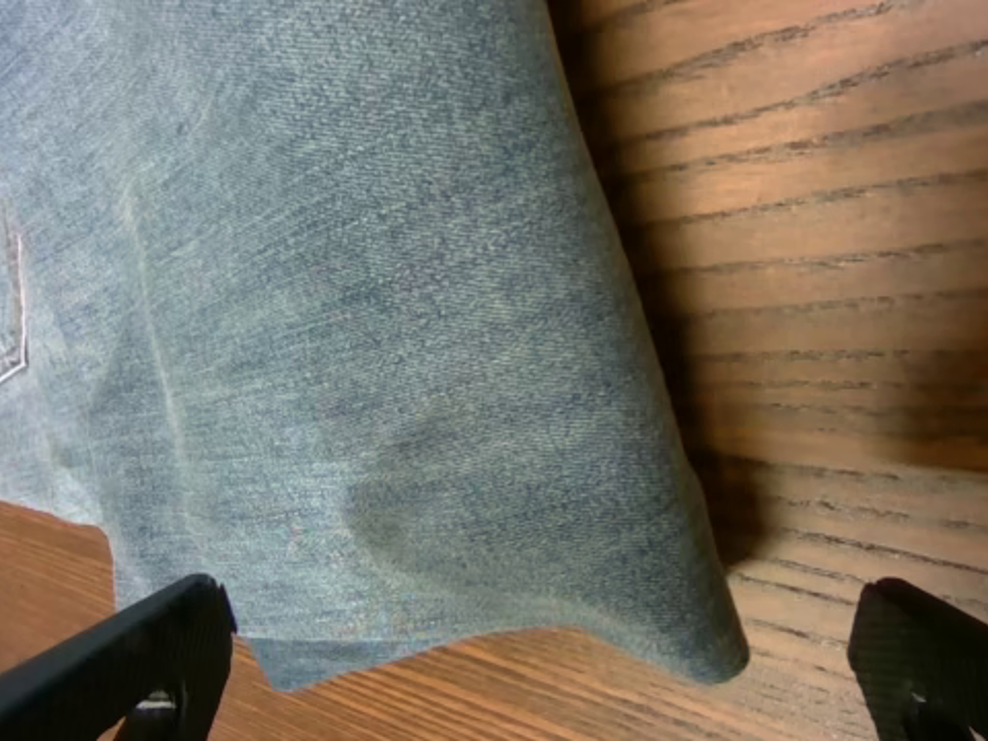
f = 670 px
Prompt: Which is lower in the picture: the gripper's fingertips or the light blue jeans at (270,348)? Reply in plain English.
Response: In the picture, the gripper's fingertips appear lower than the light blue jeans at (270,348).

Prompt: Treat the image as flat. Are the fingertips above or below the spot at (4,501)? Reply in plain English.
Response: The fingertips appear below the spot at (4,501) in the image.

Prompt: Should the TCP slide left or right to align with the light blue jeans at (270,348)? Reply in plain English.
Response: To bring the tool in line with the light blue jeans at (270,348), nudge it left.

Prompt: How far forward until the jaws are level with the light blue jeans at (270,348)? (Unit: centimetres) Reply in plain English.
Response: The gripper's remaining advance to be level with the light blue jeans at (270,348) is 6.7cm.

